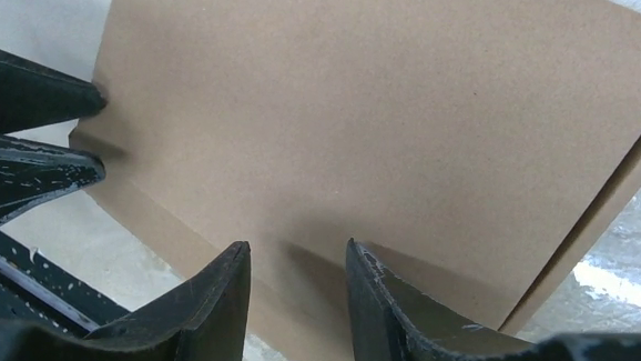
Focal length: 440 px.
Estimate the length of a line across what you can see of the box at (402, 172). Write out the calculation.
Physical size: about 20.0 cm
Edges: (99, 53), (589, 246)
Size in the image = sqrt((589 - 99)^2 + (246 - 53)^2) = 527 px
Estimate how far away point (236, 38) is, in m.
0.162
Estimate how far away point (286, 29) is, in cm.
15.4
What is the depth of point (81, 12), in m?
0.238
